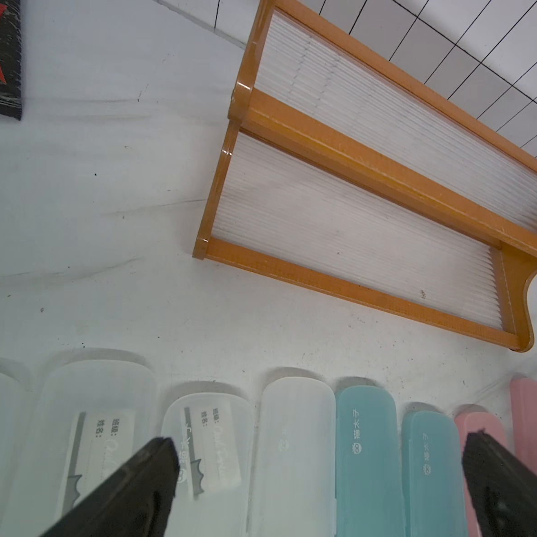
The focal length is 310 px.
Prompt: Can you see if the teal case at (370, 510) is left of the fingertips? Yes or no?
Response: No

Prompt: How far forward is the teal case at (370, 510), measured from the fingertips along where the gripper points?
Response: 0.105 m

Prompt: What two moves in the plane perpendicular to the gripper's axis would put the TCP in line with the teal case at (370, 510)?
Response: Right: 0.060 m; down: 0.238 m

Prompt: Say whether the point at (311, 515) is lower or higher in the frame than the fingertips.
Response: Lower

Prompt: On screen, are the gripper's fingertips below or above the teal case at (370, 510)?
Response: Above

